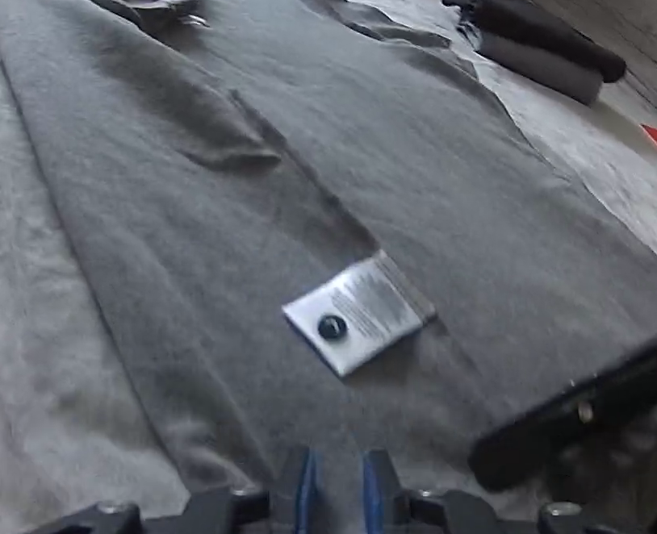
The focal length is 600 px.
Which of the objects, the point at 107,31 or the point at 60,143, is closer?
the point at 60,143

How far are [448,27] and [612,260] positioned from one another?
0.469m

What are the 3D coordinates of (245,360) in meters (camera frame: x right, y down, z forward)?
(-0.026, 0.029, 0.184)

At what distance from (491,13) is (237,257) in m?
0.589

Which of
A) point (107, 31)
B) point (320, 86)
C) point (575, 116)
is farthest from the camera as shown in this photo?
point (575, 116)

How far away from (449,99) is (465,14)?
0.307 m

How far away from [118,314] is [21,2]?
262 millimetres

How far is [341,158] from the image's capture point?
315 mm

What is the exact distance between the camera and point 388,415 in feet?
0.618

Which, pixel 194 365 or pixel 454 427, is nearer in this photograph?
pixel 194 365

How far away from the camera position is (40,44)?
0.950 feet

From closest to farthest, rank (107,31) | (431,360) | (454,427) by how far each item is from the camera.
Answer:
(454,427) < (431,360) < (107,31)

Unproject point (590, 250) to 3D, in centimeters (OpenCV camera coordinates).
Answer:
(17.4, -1.4, 37.7)

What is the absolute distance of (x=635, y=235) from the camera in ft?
1.441

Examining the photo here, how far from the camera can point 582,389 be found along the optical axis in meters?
0.152

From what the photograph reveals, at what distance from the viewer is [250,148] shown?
0.280 meters

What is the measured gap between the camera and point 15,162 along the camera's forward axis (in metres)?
0.212

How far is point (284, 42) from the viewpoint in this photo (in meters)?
0.437

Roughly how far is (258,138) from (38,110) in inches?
4.22

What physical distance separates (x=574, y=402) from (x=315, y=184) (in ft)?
0.547

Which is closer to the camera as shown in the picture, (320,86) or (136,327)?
(136,327)

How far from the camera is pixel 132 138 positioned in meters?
0.254

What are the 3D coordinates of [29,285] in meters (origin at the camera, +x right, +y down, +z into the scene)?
(-0.093, 0.004, 0.172)
